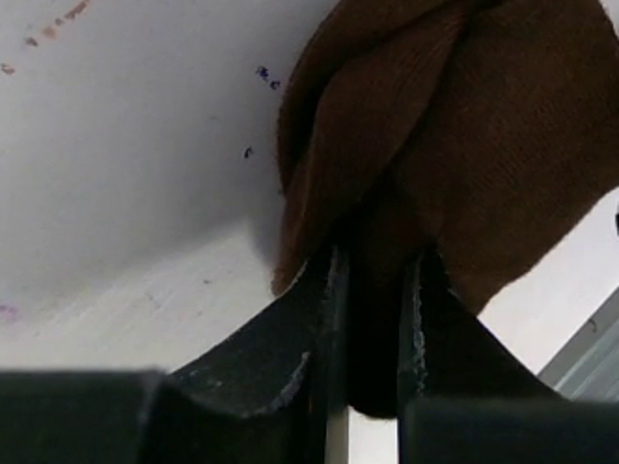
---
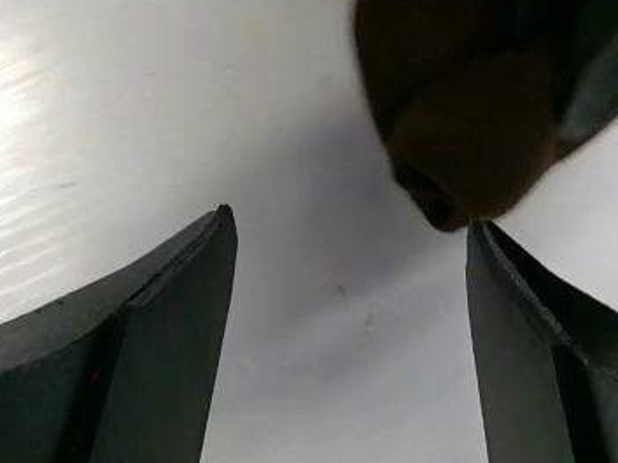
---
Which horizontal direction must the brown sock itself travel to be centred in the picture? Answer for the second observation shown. left
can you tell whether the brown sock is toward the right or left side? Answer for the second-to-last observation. right
